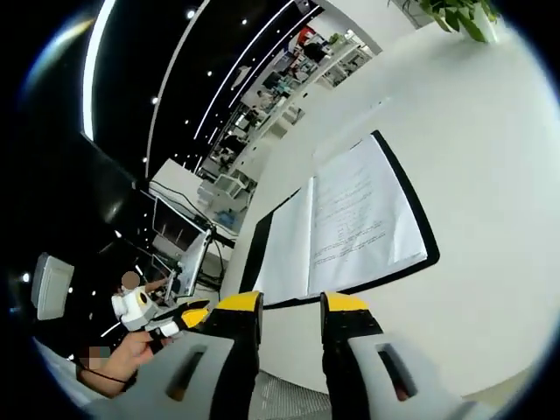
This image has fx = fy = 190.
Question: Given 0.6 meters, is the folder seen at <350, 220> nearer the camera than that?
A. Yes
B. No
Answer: A.

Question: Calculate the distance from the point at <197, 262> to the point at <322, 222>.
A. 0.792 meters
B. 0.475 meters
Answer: B.

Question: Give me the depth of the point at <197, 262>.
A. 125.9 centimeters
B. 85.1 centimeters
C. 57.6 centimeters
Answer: C.

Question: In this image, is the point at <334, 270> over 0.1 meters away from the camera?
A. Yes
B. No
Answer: A.

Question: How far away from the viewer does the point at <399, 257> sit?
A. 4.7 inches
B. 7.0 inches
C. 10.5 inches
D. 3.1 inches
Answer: B.

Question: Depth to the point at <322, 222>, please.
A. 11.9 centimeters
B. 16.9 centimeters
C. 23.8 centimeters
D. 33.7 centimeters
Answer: D.

